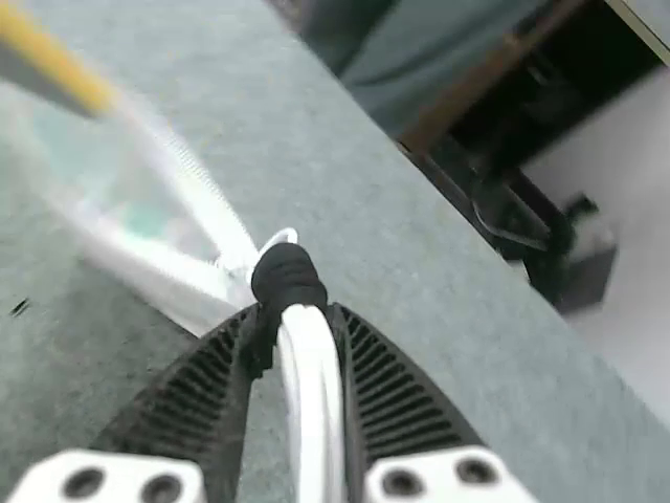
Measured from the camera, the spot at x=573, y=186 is 182.5 centimeters away.
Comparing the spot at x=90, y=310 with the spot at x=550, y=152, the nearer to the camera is the spot at x=90, y=310.
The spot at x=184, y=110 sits 43.8 centimeters from the camera.
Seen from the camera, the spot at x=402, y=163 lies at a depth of 53.8 centimeters.
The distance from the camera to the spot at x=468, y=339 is 46.8 centimeters.
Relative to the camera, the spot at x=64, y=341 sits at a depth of 31.6 centimeters.
